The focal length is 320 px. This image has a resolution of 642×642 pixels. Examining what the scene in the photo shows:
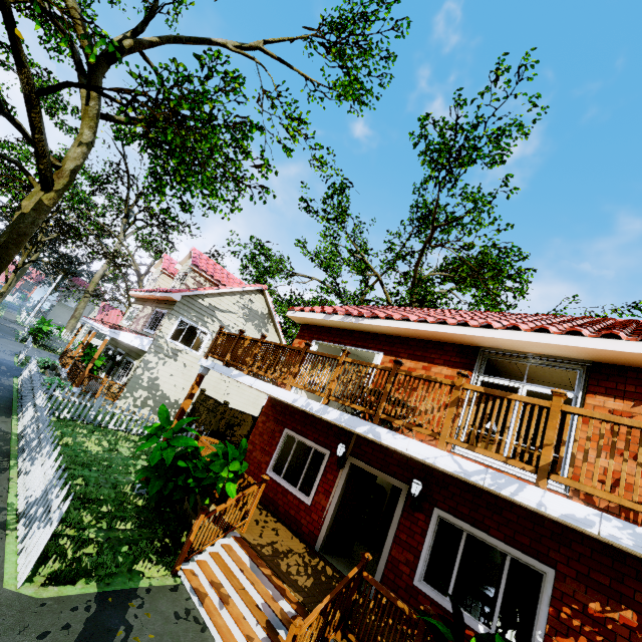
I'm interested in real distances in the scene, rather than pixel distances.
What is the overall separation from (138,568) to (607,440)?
835cm

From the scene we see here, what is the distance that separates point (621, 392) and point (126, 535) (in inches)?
379

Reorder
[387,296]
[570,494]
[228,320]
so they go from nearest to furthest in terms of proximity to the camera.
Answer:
[570,494] < [228,320] < [387,296]

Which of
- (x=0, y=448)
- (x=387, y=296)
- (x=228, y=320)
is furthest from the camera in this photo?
(x=387, y=296)

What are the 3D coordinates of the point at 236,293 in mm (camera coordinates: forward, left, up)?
(19031, 5025, 1635)

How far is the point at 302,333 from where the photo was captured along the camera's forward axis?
11.9 metres

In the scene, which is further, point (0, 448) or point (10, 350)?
point (10, 350)

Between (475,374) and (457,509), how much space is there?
9.09ft

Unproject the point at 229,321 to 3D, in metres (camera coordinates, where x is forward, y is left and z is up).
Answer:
(18.88, 5.40, -0.03)

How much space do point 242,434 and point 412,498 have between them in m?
11.8

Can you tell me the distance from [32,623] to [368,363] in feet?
18.3

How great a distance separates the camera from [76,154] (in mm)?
8469

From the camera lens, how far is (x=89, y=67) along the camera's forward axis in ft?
27.1

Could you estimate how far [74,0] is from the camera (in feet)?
26.4

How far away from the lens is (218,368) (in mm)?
8555

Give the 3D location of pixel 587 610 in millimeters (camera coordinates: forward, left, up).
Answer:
(4668, -3873, -4208)

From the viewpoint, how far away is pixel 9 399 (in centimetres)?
1128

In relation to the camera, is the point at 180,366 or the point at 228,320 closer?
the point at 180,366

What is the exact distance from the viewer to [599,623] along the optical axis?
4547 millimetres

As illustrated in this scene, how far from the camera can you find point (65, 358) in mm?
18750

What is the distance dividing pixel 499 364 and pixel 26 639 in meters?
9.59

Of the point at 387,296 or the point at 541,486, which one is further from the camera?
the point at 387,296

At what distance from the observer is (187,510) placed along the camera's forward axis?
8.15m
